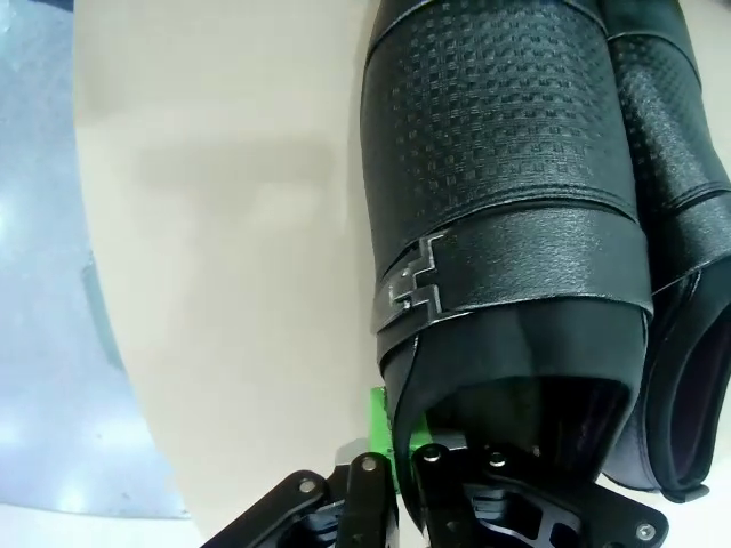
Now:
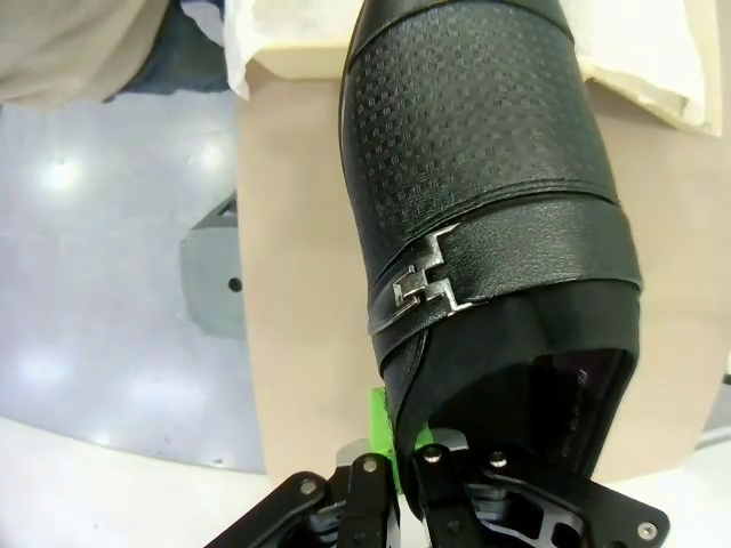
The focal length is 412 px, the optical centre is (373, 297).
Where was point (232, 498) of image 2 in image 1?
out of view
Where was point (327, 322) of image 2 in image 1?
[282, 359]
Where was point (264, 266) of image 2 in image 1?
[138, 267]
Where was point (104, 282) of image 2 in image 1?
[23, 331]
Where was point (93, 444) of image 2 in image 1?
[57, 512]
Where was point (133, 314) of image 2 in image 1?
[59, 362]
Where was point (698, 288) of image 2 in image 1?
out of view
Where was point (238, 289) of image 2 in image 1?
hidden
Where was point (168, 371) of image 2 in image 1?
[110, 421]
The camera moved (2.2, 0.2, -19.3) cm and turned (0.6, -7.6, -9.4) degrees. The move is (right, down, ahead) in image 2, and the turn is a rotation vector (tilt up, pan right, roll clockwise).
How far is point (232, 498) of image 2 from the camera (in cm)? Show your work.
Same point in image 1: out of view, so can't triangulate
Estimated depth ≈ 144.2 cm
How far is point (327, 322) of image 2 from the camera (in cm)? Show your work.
Same point in image 1: (282, 359)
Lens distortion: small
Without the rotation = (282, 359) rotated by (-0.6, 7.6, 9.4) degrees = (329, 351)
Parallax in y = 351 - 322 = 29 px
Pixels from centre = 351 - 297 = 54 px
Depth = (focal length × move down - pixels from centre × move ahead) / parallax = (412 × 0.2 - 54 × (-19.3)) / 29 = (82.4 - (-1042.2)) / 29 = 1124.6 / 29 = 38.8 cm
